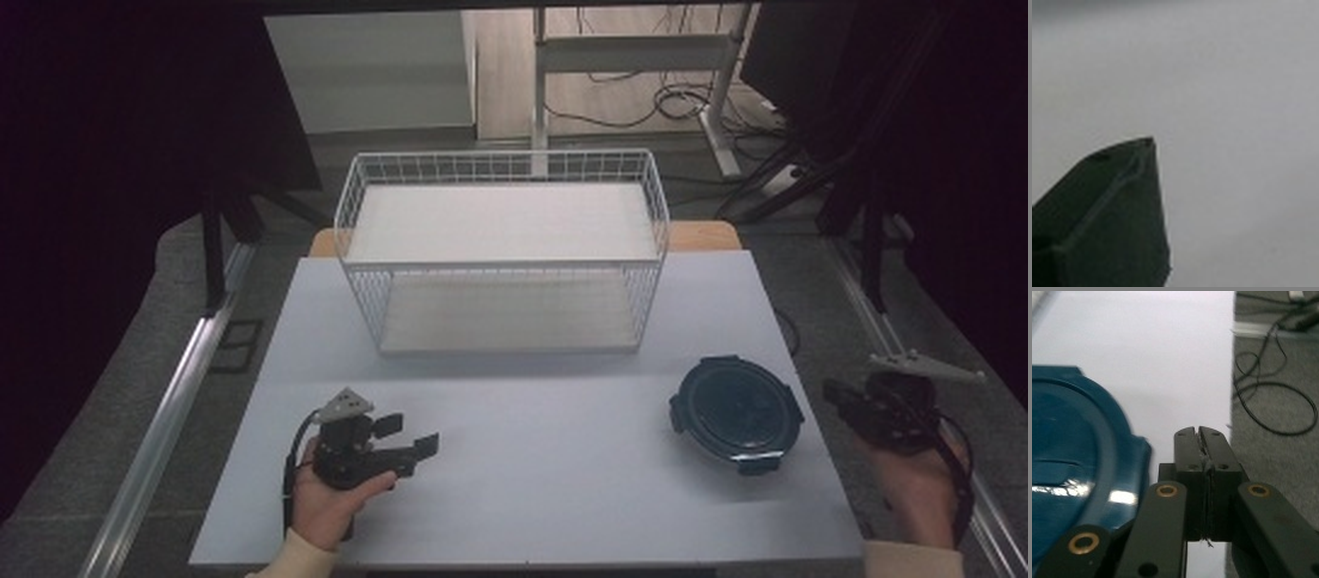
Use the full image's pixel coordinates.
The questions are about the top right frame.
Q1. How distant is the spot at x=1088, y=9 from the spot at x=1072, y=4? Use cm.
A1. 0.5 cm.

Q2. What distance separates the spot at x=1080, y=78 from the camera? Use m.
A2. 0.188 m.

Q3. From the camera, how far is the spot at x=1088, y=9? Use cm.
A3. 20.4 cm.

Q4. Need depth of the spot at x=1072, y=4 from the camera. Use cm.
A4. 20.4 cm.

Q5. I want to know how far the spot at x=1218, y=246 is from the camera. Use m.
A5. 0.161 m.

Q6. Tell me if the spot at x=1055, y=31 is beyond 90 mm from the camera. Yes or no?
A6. Yes.

